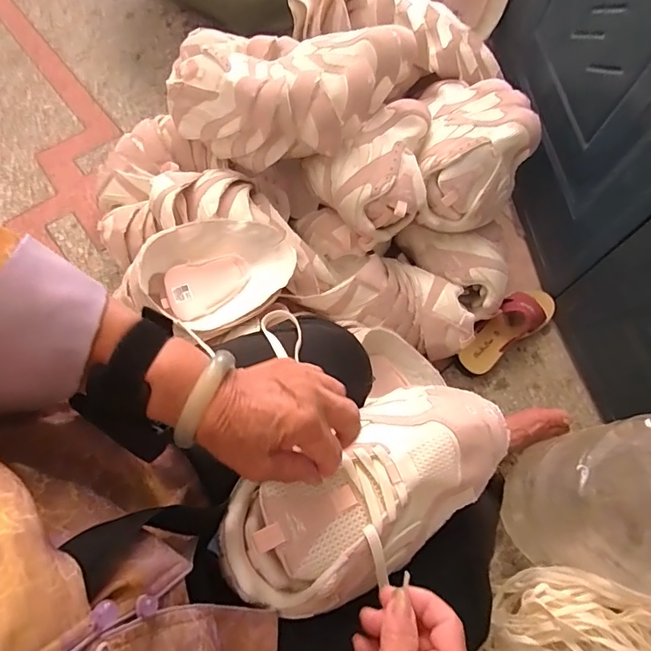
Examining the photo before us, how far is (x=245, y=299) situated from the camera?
66.3 centimetres

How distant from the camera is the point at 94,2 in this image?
1.202 m

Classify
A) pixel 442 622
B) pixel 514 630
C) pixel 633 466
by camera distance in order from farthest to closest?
pixel 514 630 > pixel 633 466 > pixel 442 622

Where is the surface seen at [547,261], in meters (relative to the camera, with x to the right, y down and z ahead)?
(0.427, -0.124, 0.889)

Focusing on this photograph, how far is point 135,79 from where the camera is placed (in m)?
1.050

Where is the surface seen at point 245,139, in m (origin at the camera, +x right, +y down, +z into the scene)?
(-0.127, -0.293, 0.727)

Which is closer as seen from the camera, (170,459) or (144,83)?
(170,459)

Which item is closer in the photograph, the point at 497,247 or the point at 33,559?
the point at 33,559

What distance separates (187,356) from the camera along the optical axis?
0.939 ft

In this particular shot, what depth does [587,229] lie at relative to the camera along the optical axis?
76.8cm

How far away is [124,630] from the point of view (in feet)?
0.795

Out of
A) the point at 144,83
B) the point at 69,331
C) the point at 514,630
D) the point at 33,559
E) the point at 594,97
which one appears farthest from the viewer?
the point at 144,83

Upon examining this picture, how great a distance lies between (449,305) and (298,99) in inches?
15.16

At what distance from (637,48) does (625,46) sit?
0.025m

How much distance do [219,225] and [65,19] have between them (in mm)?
844

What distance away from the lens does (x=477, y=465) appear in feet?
1.263

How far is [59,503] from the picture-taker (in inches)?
11.20

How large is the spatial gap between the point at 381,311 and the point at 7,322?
21.99 inches

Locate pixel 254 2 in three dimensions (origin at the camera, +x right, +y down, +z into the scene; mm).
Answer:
(-150, -682, 974)

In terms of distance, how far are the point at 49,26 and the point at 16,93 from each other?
0.182 metres

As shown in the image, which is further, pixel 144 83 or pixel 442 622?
pixel 144 83

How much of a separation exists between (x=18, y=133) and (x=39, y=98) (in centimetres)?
10.1

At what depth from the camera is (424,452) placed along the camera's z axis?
381mm
